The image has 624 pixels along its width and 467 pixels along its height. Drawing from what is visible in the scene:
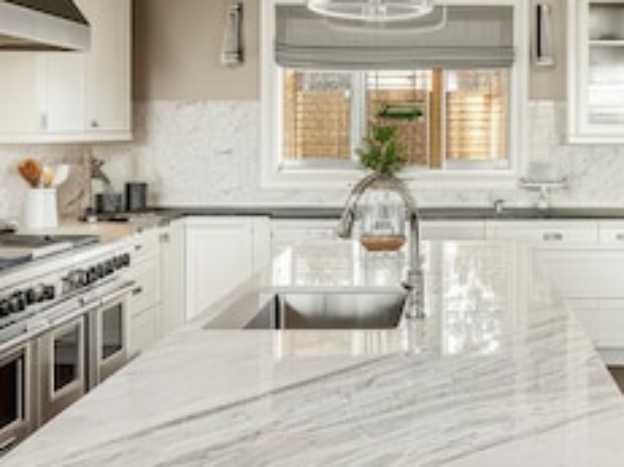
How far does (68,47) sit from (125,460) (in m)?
3.25

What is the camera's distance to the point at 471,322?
2357 millimetres

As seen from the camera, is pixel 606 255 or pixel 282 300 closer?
pixel 282 300

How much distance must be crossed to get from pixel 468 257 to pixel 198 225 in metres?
2.62

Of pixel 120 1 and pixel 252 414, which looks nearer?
pixel 252 414

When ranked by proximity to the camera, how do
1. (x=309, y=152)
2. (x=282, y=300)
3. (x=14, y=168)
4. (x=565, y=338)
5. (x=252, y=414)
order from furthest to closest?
(x=309, y=152), (x=14, y=168), (x=282, y=300), (x=565, y=338), (x=252, y=414)

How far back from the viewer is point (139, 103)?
628cm

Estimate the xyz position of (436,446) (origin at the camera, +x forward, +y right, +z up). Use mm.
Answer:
(1471, 190, -321)

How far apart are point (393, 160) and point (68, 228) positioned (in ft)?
7.52

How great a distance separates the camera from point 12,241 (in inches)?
176

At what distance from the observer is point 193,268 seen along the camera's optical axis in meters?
5.83

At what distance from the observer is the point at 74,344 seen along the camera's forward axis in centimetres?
425

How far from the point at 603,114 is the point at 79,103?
9.65 ft

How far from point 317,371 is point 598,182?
4431mm

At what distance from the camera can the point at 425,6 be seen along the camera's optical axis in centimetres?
333

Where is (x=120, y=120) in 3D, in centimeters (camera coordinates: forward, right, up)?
(575, -108, 66)

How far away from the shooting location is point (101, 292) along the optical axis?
4.55 m

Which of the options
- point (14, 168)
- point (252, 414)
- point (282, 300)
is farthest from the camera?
point (14, 168)

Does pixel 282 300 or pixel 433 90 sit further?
pixel 433 90

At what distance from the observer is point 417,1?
324 cm

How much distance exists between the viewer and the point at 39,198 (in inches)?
197

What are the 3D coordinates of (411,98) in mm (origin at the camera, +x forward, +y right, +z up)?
(6168, 647, 868)

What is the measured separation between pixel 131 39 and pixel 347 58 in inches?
51.6
